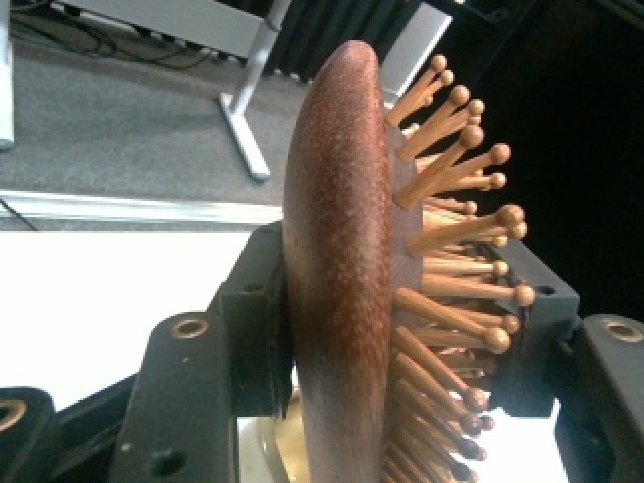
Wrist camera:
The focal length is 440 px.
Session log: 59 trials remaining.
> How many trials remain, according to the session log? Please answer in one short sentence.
There are 59 trials remaining.
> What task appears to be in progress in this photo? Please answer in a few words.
Gripping a wooden hairbrush
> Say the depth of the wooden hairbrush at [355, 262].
2.8in
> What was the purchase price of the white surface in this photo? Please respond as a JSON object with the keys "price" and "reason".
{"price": null, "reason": "The purchase price cannot be determined from the photo."}
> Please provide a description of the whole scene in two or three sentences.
A brown wooden hairbrush with round-tipped wooden bristles is positioned between the black jaws of a gripper. Beneath it is a bright white surface, with part of a yellowish object visible near the bottom of the image. In the background are a grey carpeted floor, pale metal furniture legs and some dark cables.
